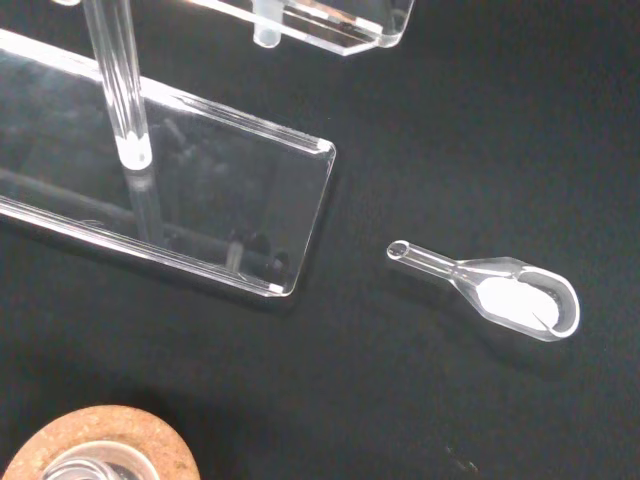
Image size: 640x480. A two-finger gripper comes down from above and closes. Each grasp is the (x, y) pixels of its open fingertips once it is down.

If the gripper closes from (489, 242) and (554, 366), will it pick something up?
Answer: Yes

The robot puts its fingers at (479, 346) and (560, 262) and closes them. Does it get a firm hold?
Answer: No

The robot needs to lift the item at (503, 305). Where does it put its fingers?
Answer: [[485, 330], [517, 247]]

